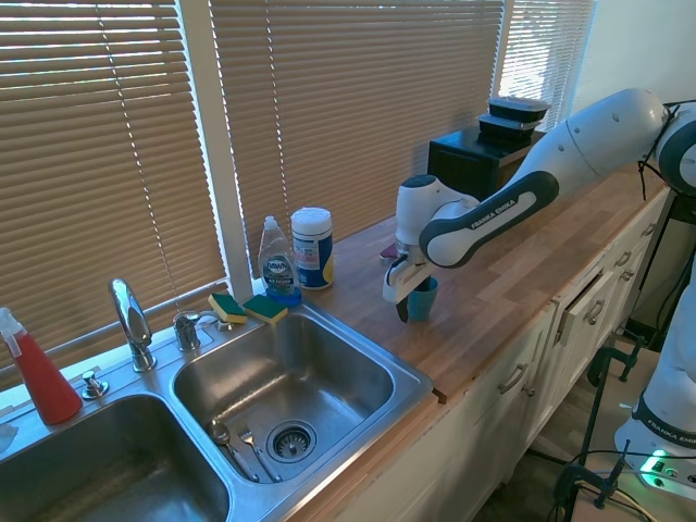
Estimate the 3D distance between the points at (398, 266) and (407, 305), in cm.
12.1
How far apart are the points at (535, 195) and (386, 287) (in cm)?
36.1
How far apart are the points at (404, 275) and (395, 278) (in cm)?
2.2
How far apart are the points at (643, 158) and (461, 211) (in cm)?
28.9
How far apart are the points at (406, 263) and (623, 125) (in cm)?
45.8
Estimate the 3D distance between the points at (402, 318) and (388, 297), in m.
0.106
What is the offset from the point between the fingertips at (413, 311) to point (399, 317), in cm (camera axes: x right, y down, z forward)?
-3.8, 0.9, -3.3
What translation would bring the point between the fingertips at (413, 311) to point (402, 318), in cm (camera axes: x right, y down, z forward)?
-3.1, 1.1, -4.0
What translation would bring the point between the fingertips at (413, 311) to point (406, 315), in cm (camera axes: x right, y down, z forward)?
-2.5, 0.5, -4.8
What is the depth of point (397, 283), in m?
0.917
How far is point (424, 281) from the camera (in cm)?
105.0
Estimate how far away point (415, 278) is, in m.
0.974
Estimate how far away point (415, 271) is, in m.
0.968
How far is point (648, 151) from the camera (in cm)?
65.7
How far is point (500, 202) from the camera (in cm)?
72.1
